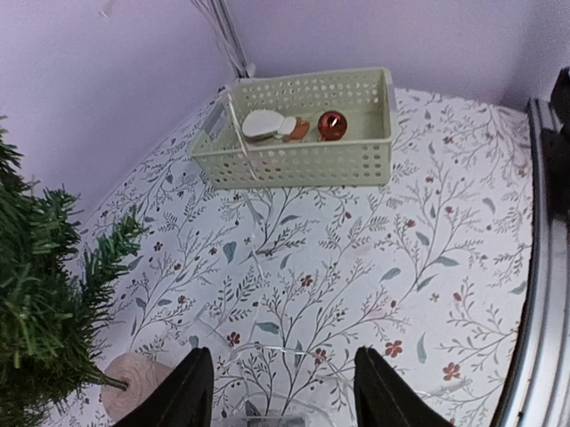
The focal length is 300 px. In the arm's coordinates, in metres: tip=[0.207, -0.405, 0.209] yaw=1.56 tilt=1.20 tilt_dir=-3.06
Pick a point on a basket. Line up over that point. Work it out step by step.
Basket: pixel (353, 160)
Where the gripper would land: (333, 407)
Offset right in the picture ≈ 0.056 m
Offset up in the picture ≈ 0.267 m
Picture right, in the arm's axes = (cos(yaw), sin(yaw)) = (cos(1.56), sin(1.56)) = (0.011, 1.000)
Picture up, in the arm's axes = (-sin(yaw), cos(yaw)) = (-1.000, 0.011)
Move = offset right · picture right + offset up · picture up = 0.056 · (0.011, 1.000) + 0.267 · (-1.000, 0.011) = (-0.266, 0.059) m
Target = tip + move = (0.207, -0.405) + (-0.266, 0.059) = (-0.059, -0.346) m
Distance to move = √((-0.266)² + 0.059²) = 0.272 m
Lined up already (within 0.02 m)? 0.272 ≥ 0.02, so no
